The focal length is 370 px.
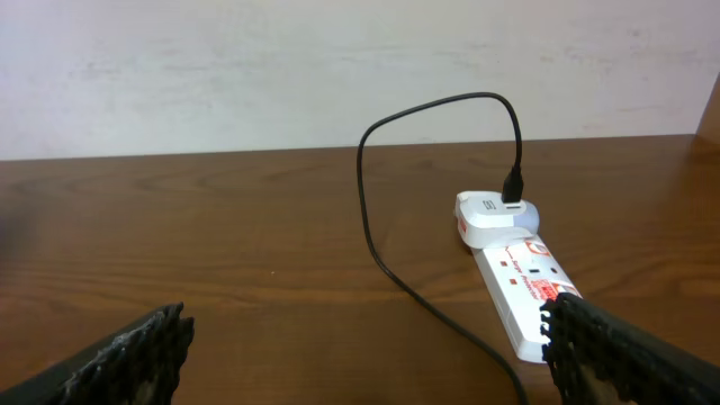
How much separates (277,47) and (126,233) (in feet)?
1.06

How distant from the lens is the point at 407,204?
1.475ft

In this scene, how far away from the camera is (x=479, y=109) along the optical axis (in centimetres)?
57.9

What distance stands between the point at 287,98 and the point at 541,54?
0.39m

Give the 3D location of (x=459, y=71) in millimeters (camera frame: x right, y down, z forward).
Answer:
(155, -195, 549)

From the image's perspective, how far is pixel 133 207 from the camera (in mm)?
479

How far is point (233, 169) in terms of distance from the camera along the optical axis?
1.852 ft

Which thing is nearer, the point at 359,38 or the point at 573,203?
the point at 573,203

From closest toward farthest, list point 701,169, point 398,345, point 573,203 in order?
1. point 398,345
2. point 573,203
3. point 701,169

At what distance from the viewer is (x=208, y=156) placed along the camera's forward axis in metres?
0.61

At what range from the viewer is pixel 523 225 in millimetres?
341

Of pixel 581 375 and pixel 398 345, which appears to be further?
pixel 398 345

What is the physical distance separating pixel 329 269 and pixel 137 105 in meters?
0.45

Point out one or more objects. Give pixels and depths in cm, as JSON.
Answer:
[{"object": "white adapter", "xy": [495, 217], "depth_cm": 34.3}, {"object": "pale wall", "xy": [282, 68], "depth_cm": 55.1}]

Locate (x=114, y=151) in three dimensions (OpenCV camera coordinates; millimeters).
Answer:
(-417, -85, 623)

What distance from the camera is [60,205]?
1.628 feet

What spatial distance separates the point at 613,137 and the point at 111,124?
2.712 feet

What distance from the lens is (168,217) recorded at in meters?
0.46
